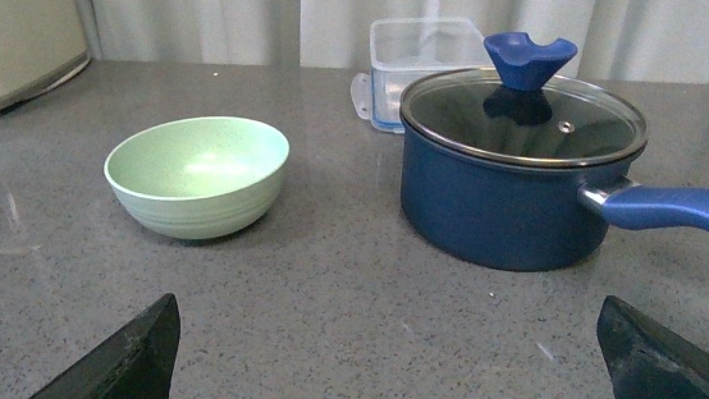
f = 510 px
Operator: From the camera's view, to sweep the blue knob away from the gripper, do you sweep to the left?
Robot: no
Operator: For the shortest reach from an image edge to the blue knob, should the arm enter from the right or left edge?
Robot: right
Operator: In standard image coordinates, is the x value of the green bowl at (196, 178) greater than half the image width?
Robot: no
